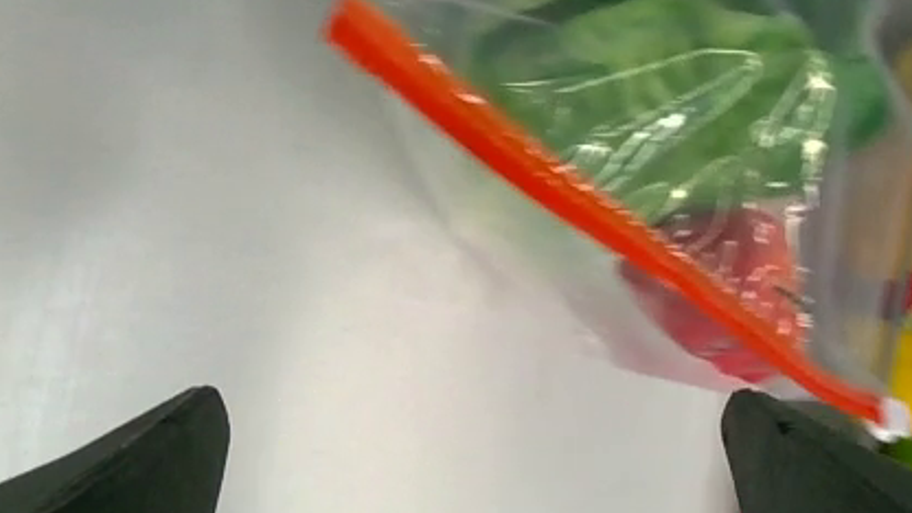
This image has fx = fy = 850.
fingers to the orange zipper forward along the approach axis ... 2.6 inches
